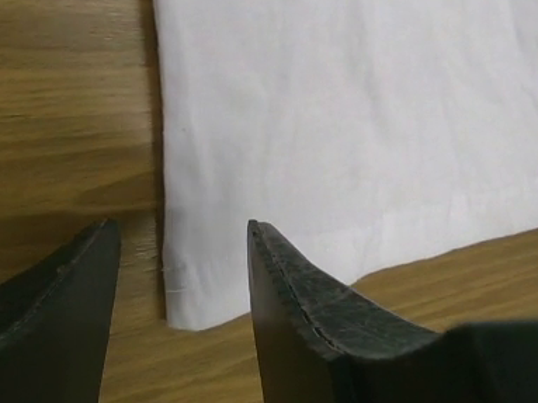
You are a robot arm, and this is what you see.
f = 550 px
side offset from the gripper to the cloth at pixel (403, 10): right by 7.5 cm
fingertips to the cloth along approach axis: 8.1 cm
